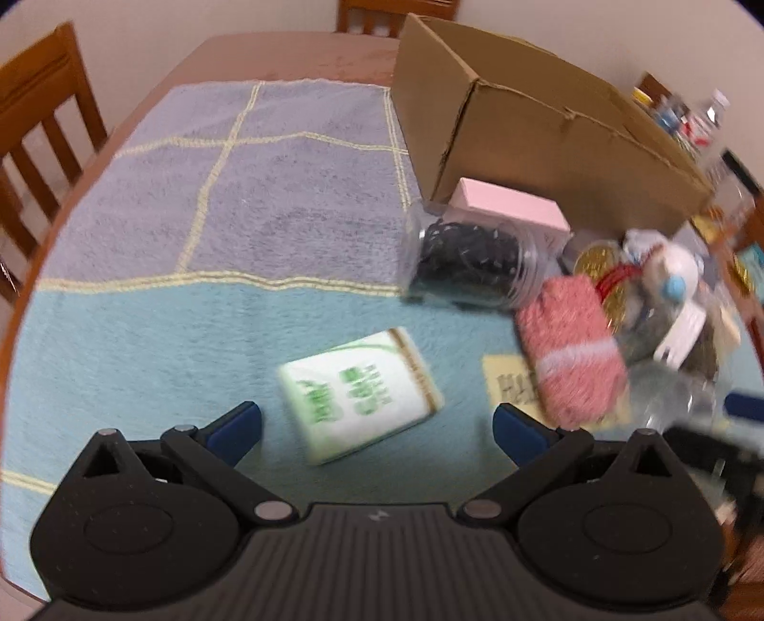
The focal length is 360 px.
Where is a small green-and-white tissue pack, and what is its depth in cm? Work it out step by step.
Location: (351, 395)
Endpoints: (295, 416), (427, 370)
Span in the image = √((427 - 295)² + (416 - 370)²) = 140 px
True span ≈ 6.2 cm
Distance = focal length × true span / span in the image = 360 × 6.2 / 140 = 15.9 cm
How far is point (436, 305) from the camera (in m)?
0.208
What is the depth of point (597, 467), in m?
0.080
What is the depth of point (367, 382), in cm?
15.2
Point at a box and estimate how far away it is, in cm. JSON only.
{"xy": [483, 203], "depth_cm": 20.4}
